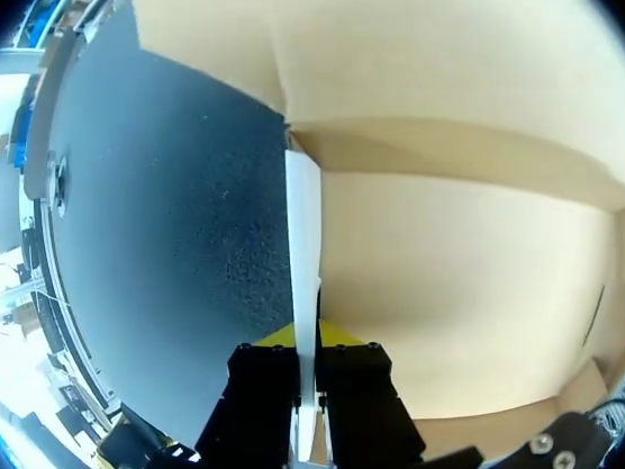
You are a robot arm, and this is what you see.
What's the depth of the spot at pixel (x=196, y=424) in this frame? Round it. Write numbers in words. Answer: Seven inches
The box floor at pixel (x=467, y=288) is how far from the camera? Round it. Write numbers in words. Answer: Three inches
I'm wondering how far the box floor at pixel (x=467, y=288) is from the spot at pixel (x=196, y=424). Round it. Write numbers in words. Answer: Eleven inches
Out of the spot at pixel (x=272, y=147) and the spot at pixel (x=129, y=364), which one is the farther away? Answer: The spot at pixel (x=129, y=364)
